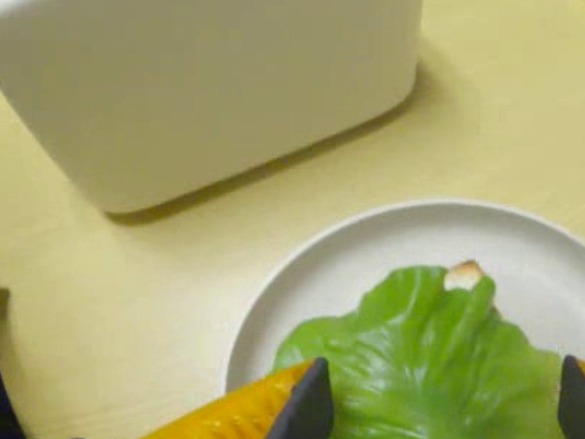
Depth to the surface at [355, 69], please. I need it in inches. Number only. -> 9.4
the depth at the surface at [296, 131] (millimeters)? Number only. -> 267
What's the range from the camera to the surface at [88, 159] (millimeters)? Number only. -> 225
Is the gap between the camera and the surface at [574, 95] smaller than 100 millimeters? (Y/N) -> N.
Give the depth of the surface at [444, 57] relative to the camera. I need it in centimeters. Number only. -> 31.7
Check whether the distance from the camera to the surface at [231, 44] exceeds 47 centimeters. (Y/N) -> N.
